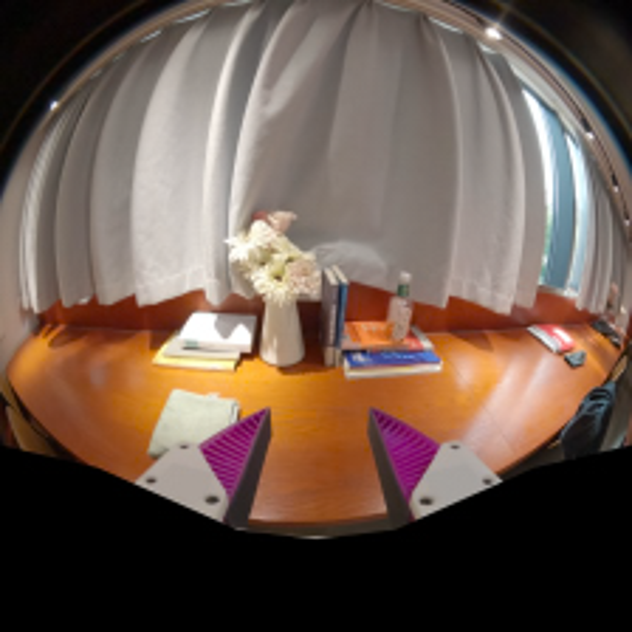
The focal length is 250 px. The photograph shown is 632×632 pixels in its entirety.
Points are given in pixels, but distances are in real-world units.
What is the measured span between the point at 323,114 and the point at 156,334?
0.927 metres

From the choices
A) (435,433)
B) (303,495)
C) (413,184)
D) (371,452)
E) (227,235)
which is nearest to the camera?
(303,495)

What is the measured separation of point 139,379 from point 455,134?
44.57 inches

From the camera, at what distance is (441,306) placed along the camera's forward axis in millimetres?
666

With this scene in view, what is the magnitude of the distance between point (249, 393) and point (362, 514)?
1.258 ft

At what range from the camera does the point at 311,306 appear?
0.784 m

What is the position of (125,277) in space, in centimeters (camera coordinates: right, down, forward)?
(-64.3, -12.6, 63.6)

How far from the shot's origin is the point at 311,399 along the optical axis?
56.3cm

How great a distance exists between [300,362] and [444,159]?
0.716 metres

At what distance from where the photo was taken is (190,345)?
0.655m

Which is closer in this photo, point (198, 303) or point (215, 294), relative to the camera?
point (215, 294)

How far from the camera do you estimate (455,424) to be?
0.468 m

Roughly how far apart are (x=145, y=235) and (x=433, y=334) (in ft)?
3.297

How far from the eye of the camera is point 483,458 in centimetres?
36.3

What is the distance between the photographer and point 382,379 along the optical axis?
0.632m

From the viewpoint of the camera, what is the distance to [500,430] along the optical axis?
42.1 centimetres

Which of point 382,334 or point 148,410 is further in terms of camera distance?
point 382,334

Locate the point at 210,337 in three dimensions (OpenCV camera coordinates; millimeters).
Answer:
(-306, 63, 665)

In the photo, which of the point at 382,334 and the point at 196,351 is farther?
the point at 382,334

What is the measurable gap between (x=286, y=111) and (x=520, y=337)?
1241mm

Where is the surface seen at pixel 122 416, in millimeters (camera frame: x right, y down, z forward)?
(-477, 249, 420)

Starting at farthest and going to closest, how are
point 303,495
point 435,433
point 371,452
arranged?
point 435,433 → point 371,452 → point 303,495

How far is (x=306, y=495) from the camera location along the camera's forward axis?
338mm
